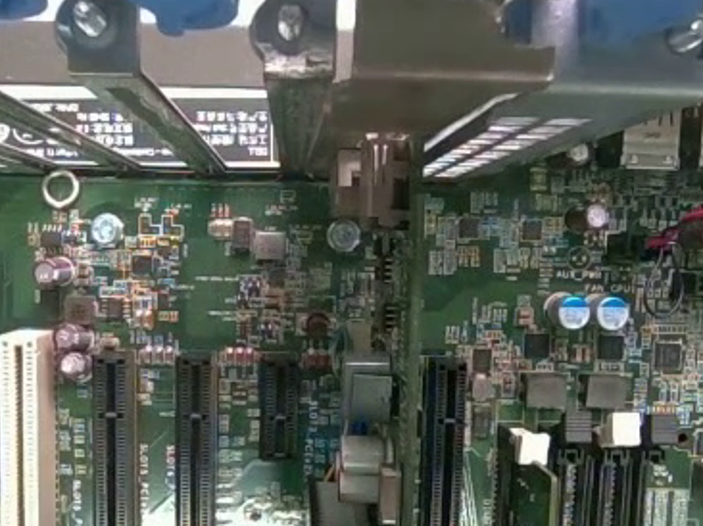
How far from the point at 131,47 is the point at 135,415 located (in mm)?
126

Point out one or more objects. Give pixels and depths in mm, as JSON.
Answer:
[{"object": "green motherboard", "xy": [227, 290], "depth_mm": 187}]

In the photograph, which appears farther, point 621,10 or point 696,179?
point 696,179

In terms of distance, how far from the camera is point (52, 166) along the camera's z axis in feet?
0.583

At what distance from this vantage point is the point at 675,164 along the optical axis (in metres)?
0.179

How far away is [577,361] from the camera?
19.4cm

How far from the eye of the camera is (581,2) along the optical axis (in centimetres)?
7.5

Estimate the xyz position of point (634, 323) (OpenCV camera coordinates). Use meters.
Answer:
(0.071, 0.016, 0.195)

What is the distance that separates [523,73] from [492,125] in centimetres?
2.2

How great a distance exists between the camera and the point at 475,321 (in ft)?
0.629

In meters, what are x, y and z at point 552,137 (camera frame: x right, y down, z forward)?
(0.029, -0.018, 0.112)

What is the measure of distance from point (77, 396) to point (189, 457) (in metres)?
0.032

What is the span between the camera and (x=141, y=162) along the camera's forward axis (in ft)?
0.599

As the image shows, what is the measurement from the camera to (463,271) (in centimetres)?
19.1

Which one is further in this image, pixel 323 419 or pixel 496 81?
pixel 323 419

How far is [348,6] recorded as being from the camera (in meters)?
0.076

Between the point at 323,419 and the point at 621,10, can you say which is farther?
the point at 323,419

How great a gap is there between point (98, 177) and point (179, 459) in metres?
0.073
